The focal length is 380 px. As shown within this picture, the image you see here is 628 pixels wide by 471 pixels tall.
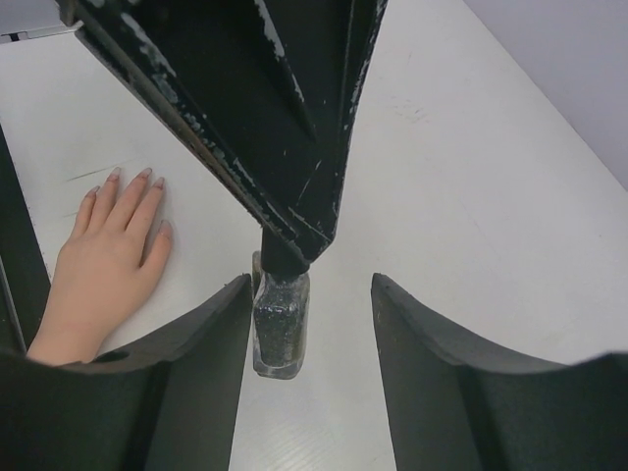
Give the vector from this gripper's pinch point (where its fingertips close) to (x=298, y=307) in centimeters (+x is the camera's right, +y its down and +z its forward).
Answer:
(-0.4, 0.4, -2.8)

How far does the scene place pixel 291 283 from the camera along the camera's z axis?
0.123 metres

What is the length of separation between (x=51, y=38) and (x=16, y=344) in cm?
36.9

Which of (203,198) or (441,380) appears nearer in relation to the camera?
(441,380)

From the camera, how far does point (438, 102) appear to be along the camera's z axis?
1.776 feet

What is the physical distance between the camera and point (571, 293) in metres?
0.456

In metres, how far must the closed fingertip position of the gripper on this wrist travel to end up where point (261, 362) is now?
0.037

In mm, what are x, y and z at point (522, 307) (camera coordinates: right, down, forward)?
(237, 77, 436)

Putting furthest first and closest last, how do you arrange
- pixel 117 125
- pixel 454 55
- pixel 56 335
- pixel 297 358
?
pixel 454 55 → pixel 117 125 → pixel 56 335 → pixel 297 358

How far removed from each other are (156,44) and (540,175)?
572 mm

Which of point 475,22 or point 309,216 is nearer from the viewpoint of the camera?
point 309,216

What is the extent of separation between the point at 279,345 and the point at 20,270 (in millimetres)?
349

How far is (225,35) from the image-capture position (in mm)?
70

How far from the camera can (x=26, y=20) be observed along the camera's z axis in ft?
1.637

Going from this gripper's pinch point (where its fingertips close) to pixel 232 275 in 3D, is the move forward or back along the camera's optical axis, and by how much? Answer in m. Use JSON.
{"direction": "forward", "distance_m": 0.237}

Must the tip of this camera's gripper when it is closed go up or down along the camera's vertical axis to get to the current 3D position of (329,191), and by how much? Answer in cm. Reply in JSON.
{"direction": "up", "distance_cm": 3.1}

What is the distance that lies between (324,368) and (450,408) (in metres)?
0.315

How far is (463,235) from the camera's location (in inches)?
18.06

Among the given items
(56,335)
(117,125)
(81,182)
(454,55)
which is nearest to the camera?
(56,335)

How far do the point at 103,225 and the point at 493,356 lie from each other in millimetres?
365

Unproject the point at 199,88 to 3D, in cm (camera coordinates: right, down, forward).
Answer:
(-2.1, -2.8, 7.0)

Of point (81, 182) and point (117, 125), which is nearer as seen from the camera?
point (81, 182)

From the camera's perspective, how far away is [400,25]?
0.596 meters

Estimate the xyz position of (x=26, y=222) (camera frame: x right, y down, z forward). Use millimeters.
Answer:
(-282, -18, 371)

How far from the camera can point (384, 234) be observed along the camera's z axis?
43.9cm

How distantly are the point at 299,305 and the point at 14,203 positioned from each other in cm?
39.2

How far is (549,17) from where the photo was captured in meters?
0.542
